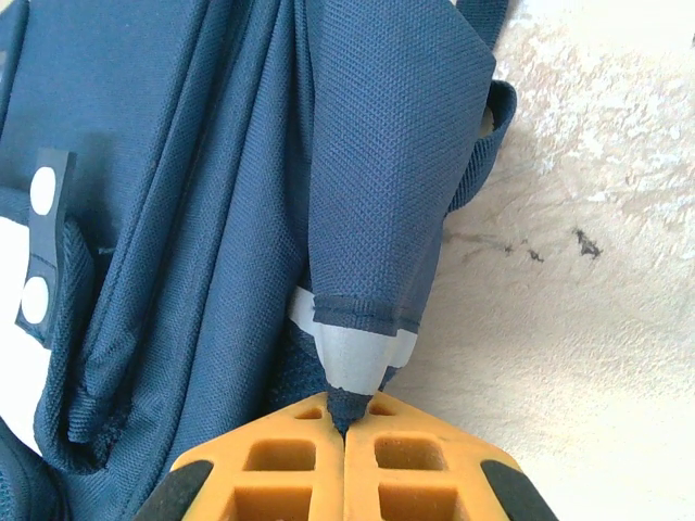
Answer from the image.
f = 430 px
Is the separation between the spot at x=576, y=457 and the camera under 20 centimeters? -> yes
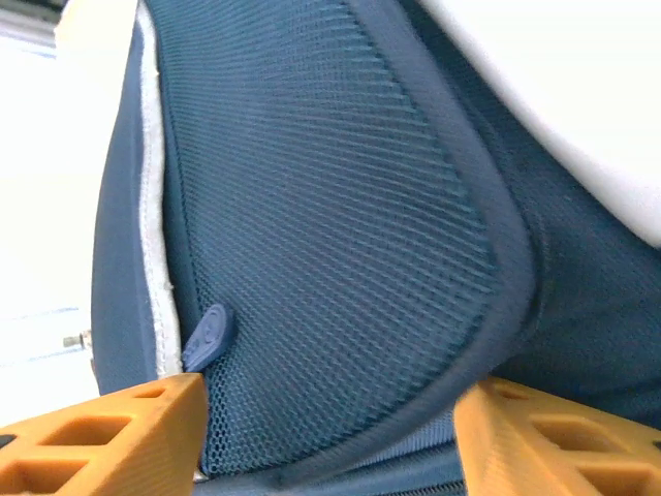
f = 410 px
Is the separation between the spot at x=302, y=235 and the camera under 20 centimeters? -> yes
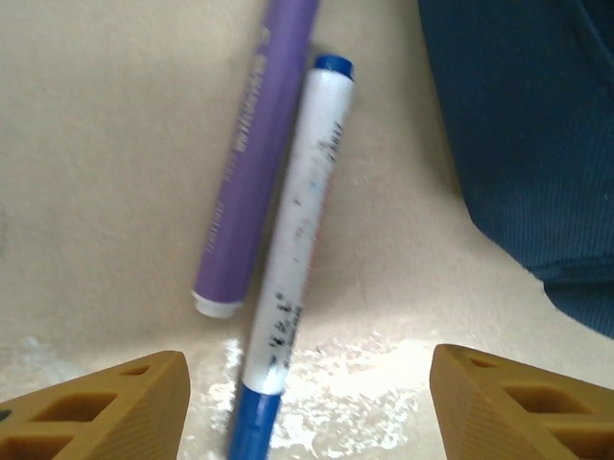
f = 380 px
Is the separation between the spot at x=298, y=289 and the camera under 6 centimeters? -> no
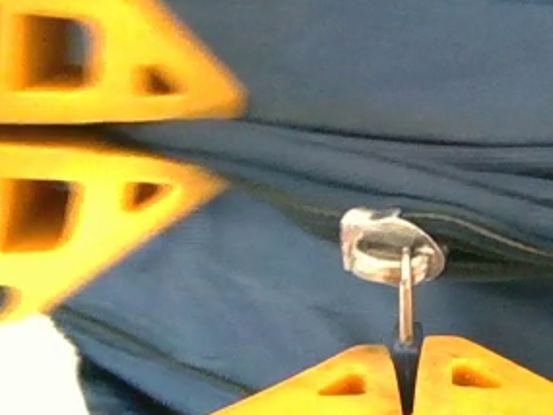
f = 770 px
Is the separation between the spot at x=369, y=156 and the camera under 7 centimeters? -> no
